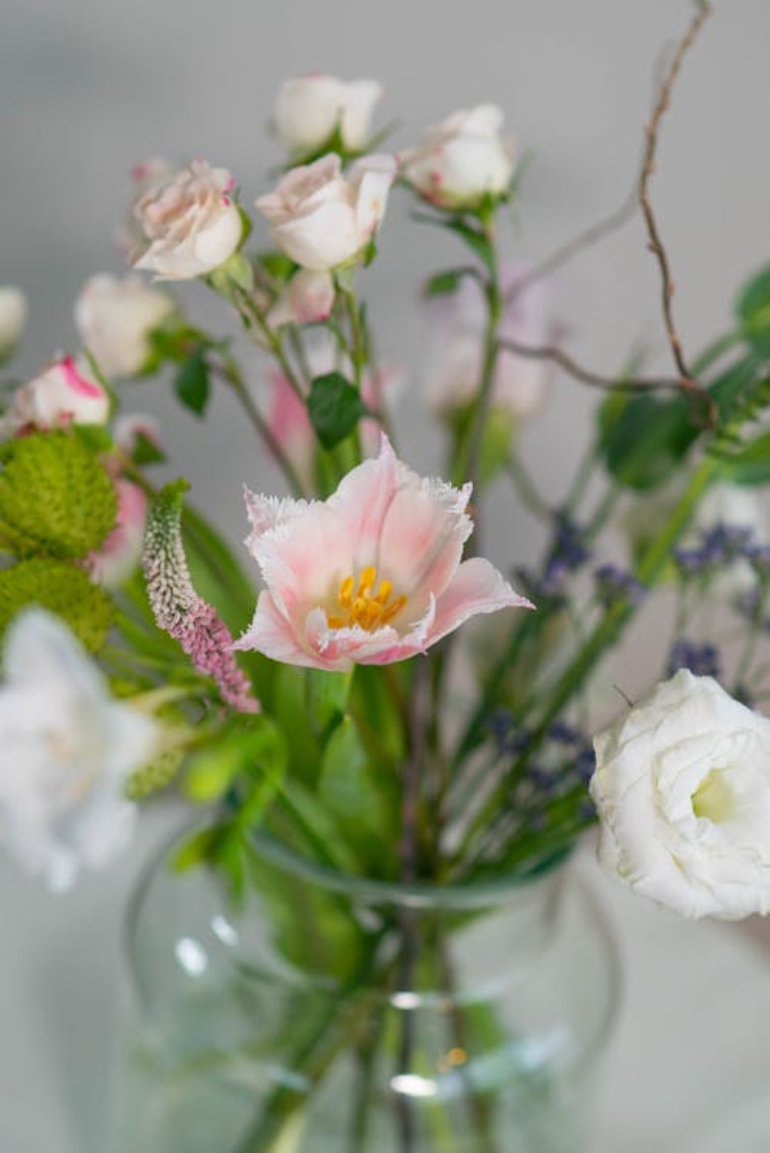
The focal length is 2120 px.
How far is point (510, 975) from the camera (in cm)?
68.6
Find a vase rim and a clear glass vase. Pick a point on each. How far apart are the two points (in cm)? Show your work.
Vase rim: pixel (407, 888), depth ≈ 60.2 cm
Clear glass vase: pixel (364, 1012), depth ≈ 64.8 cm
Offset in the image plane ≈ 4.6 cm
Depth offset = 64.8 - 60.2 = 4.6 cm
Straight-line distance = √(offset in the image plane² + depth offset²) = √(4.6² + 4.6²) = 6.5 cm
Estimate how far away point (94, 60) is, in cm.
77.1
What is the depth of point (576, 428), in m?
0.88
